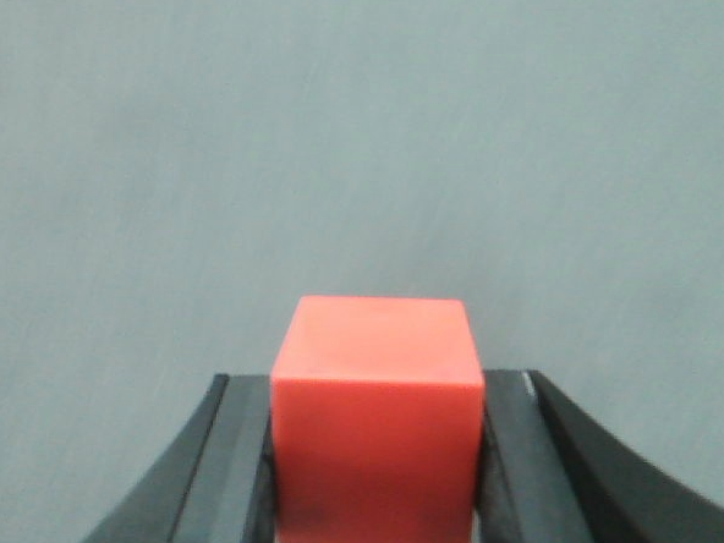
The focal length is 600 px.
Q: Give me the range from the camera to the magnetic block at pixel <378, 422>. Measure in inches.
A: Maybe 3.8 in.
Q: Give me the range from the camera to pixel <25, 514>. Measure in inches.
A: Maybe 11.5 in.
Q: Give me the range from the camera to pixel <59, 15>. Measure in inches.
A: Maybe 20.0 in.
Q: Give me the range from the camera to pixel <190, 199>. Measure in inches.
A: Maybe 15.6 in.
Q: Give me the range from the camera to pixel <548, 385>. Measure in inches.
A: Maybe 4.2 in.
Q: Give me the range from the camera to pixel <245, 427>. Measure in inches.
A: Maybe 3.8 in.
